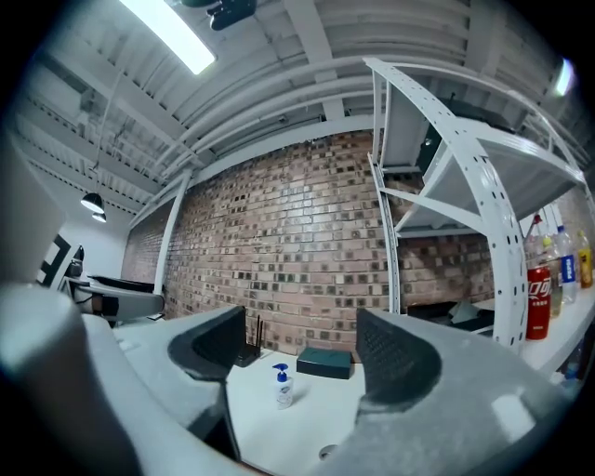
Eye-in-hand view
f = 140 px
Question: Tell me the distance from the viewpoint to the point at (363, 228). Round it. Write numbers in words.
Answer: seventy-three centimetres

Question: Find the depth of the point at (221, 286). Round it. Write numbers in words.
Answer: ninety-six centimetres

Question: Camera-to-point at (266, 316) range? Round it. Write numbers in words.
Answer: seventy-seven centimetres

